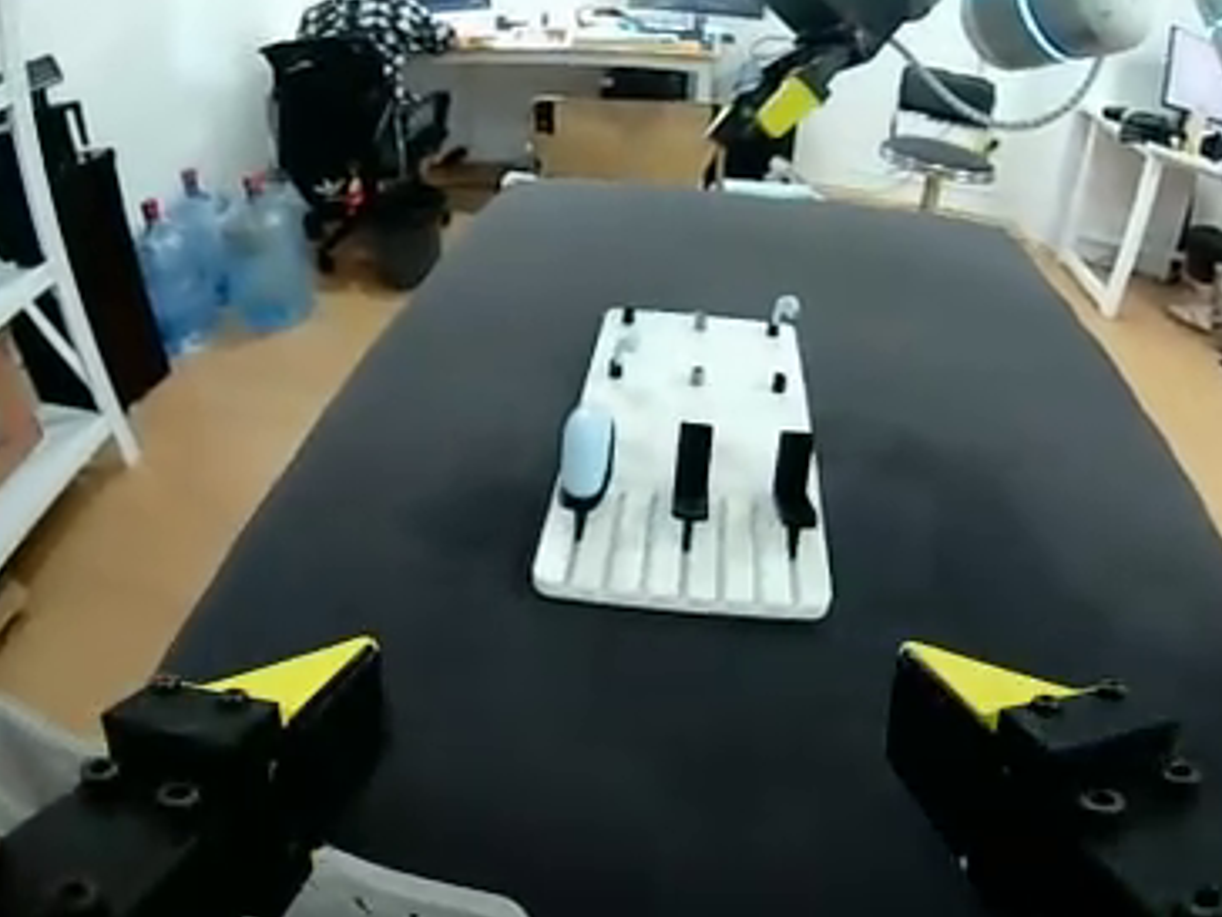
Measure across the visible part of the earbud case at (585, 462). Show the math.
True size ≈ 5.8 cm
Edges: (580, 512), (592, 405)
Apparent size = √((592 − 580)² + (512 − 405)²) = 108 px
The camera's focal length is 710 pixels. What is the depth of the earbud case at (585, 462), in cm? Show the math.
Distance from the camera = focal length × true size ÷ apparent size = 710 × 5.8 ÷ 108 = 38.1 cm
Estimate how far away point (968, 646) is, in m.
0.33
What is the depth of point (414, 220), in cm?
219.0
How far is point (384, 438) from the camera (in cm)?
46.3
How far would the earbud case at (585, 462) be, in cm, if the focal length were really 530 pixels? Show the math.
Distance from the camera = focal length × true size ÷ apparent size = 530 × 5.8 ÷ 108 = 28.5 cm
